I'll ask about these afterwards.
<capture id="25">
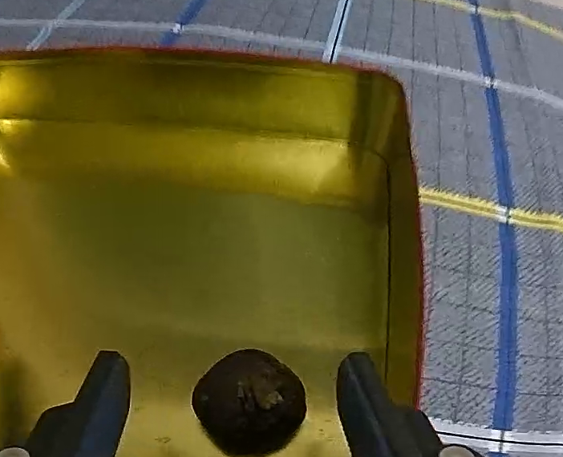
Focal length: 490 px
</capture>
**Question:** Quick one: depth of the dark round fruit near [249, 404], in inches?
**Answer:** 5.8

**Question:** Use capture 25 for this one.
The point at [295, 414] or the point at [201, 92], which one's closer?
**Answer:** point at [295, 414]

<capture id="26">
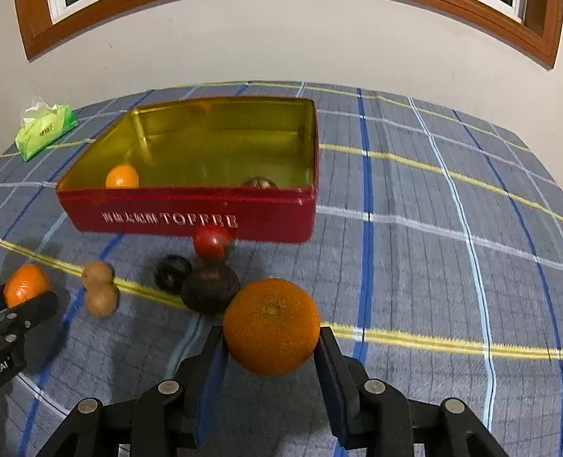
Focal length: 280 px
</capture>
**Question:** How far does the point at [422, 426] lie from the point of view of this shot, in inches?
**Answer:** 2.2

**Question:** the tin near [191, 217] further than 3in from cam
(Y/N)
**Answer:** Y.

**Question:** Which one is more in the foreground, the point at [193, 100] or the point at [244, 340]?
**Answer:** point at [244, 340]

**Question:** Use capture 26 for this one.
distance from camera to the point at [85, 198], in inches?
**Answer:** 7.6

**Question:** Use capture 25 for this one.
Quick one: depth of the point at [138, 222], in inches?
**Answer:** 8.4

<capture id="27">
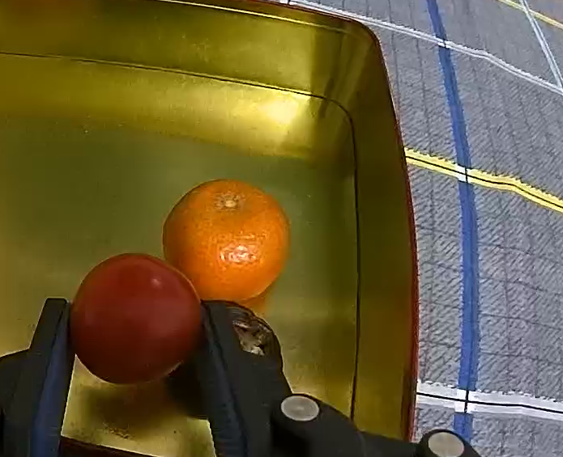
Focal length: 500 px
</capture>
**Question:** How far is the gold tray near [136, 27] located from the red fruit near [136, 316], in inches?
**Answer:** 6.1

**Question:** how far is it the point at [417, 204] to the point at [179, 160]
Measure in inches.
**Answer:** 4.2

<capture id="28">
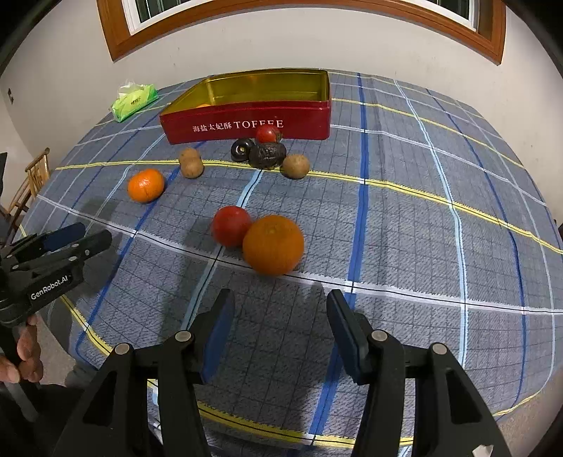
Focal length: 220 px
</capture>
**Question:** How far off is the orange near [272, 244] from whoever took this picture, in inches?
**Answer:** 5.3

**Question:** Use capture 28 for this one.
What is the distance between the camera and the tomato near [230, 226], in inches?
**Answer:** 6.0

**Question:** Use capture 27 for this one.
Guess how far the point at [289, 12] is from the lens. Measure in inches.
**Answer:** 7.9

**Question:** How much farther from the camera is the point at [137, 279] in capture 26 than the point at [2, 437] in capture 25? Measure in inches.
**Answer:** 1.4

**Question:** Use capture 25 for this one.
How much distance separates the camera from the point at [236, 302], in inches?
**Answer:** 7.6

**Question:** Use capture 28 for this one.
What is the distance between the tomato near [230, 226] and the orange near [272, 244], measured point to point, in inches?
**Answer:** 1.5

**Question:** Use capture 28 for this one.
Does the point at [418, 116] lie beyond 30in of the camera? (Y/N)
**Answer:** N.

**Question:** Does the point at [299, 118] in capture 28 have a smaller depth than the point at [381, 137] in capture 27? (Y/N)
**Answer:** N.

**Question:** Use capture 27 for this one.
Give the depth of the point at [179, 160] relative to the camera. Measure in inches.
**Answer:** 8.0

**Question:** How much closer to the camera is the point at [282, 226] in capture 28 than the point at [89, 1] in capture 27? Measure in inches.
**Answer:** 2.0

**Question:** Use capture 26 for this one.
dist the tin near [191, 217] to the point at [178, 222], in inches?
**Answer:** 0.5

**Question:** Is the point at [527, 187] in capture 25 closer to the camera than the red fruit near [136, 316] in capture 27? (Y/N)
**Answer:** N.

